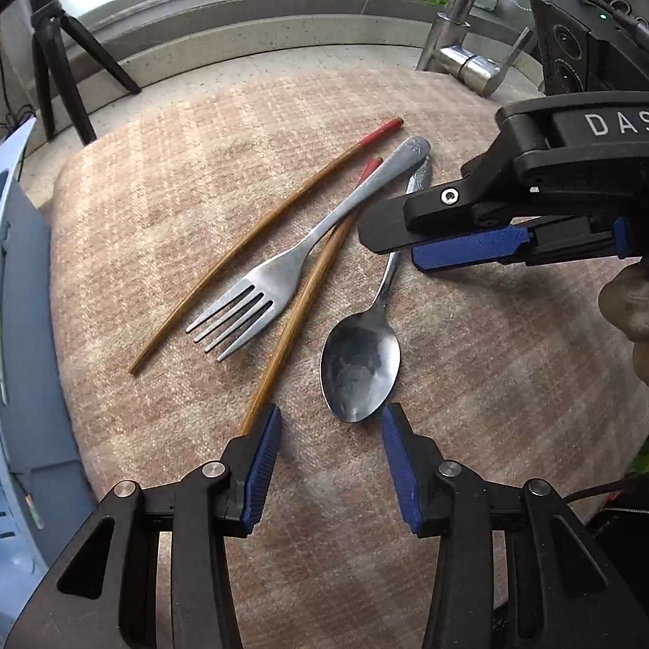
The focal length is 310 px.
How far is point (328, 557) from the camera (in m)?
0.111
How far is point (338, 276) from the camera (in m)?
0.142
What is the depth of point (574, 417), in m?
0.140
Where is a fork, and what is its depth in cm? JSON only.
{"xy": [258, 295], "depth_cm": 13.4}
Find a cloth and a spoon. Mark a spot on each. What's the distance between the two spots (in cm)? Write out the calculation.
Cloth: at (487, 375), depth ~ 14.0 cm
Spoon: at (361, 372), depth ~ 13.0 cm
Offset in the image plane ~ 6.6 cm
Depth offset = 14.0 - 13.0 = 1.0 cm
Distance = sqrt(offset in the image plane**2 + depth offset**2) = sqrt(6.6**2 + 1.0**2) = 6.7 cm
